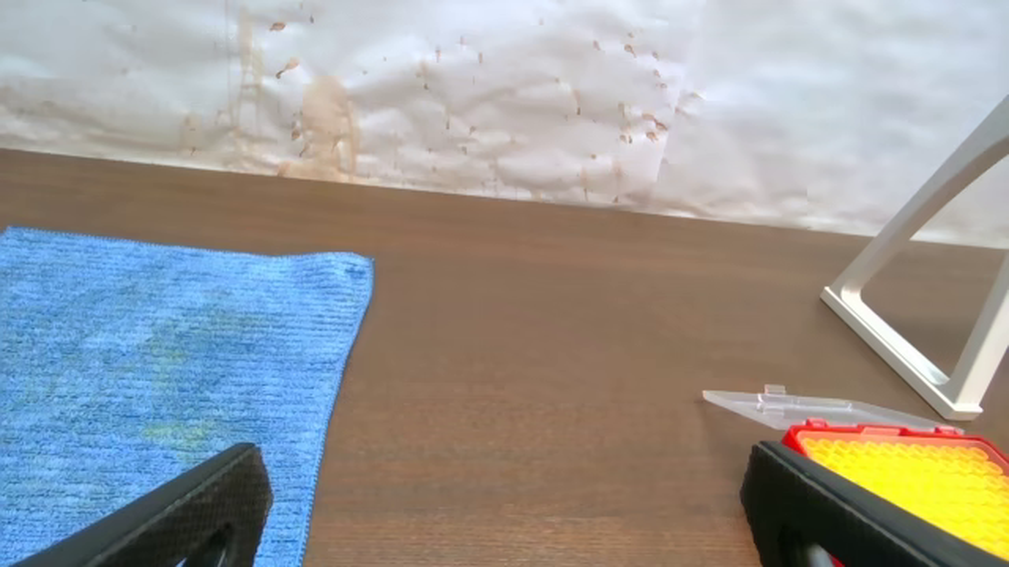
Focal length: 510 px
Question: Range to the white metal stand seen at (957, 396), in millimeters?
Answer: 379 millimetres

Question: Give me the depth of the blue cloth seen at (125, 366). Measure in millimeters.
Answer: 314 millimetres

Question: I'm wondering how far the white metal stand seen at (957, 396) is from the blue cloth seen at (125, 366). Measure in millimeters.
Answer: 580 millimetres

